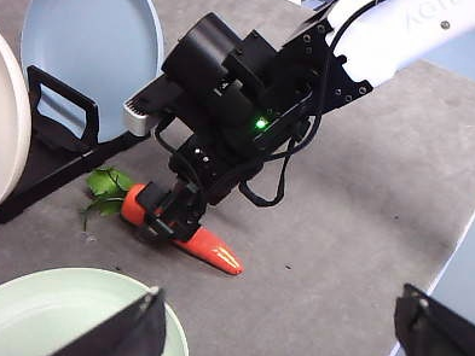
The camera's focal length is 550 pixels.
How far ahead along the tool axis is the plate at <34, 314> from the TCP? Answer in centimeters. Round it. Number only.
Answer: 29
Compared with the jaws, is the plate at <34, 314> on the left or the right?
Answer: left
